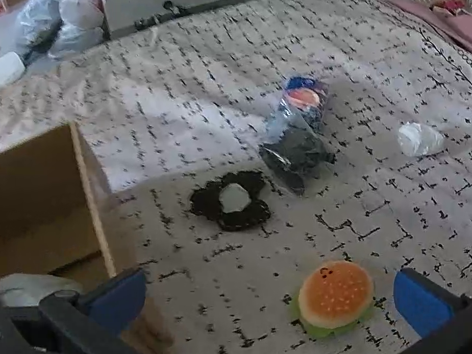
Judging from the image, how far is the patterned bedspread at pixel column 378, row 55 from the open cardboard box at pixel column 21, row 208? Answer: 50.4 cm
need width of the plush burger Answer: 6.1 cm
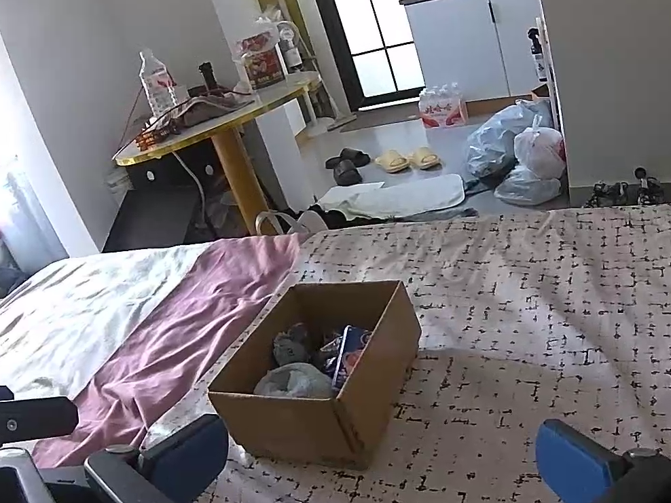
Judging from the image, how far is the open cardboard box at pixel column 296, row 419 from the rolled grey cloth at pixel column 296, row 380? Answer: 6.9 cm
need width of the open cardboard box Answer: 18.1 cm
